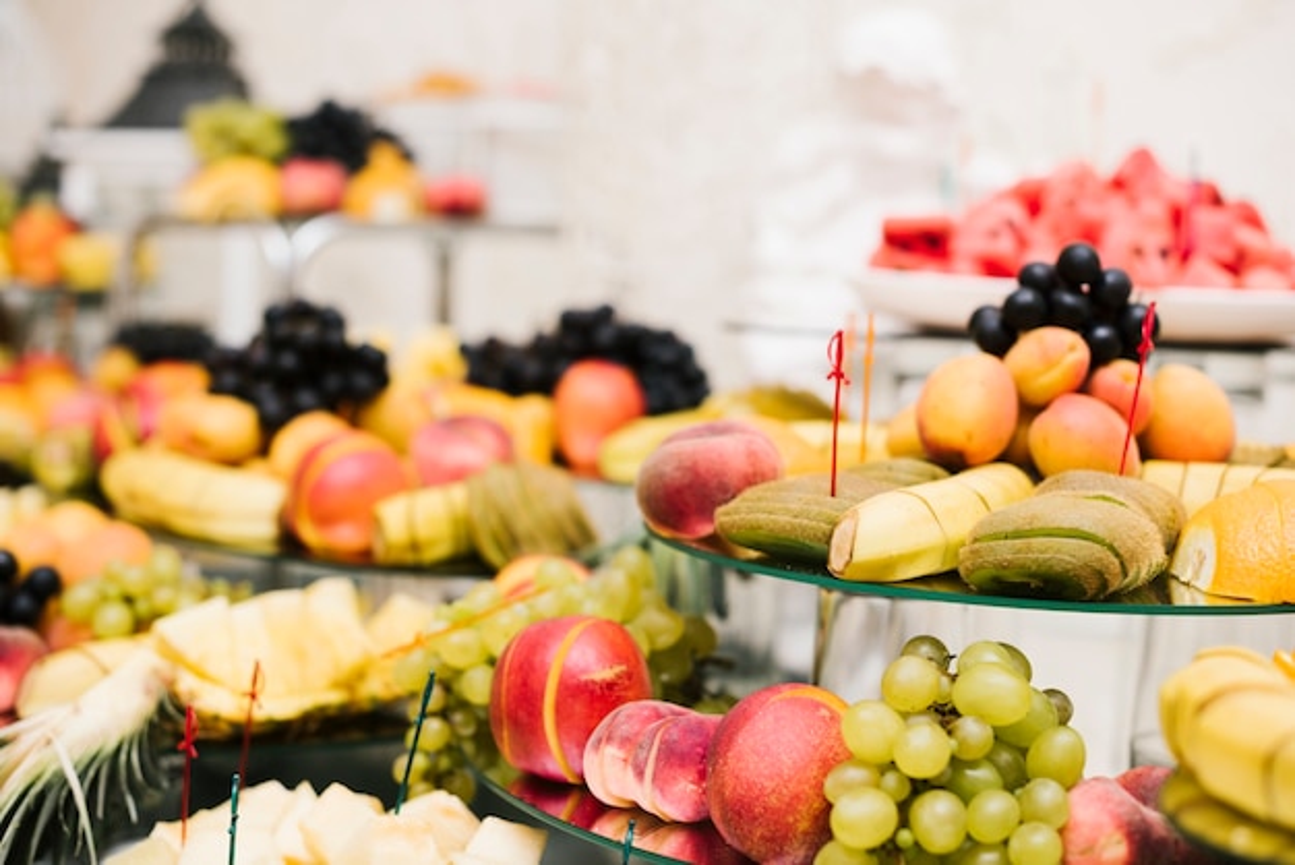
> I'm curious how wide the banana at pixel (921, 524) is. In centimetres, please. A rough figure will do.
4 cm
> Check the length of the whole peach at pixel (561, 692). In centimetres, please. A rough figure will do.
8 cm
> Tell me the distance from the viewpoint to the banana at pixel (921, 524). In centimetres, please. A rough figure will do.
86 cm
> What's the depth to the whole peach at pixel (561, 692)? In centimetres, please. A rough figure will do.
90 cm
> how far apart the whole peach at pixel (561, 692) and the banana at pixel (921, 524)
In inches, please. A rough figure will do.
7 in
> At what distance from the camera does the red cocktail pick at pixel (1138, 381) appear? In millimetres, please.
921 mm
